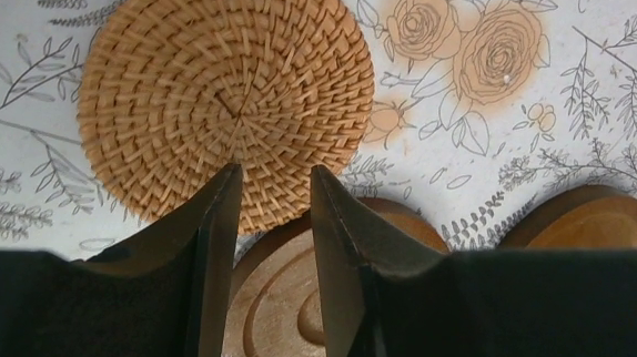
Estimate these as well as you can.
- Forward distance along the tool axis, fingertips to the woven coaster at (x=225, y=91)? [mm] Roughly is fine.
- 15 millimeters from the fingertips.
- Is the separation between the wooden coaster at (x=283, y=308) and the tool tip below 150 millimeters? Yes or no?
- yes
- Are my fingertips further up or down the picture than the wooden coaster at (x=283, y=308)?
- In the picture, the fingertips appear further up.
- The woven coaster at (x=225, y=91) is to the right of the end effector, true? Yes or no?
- no
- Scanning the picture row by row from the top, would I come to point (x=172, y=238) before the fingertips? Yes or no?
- No.
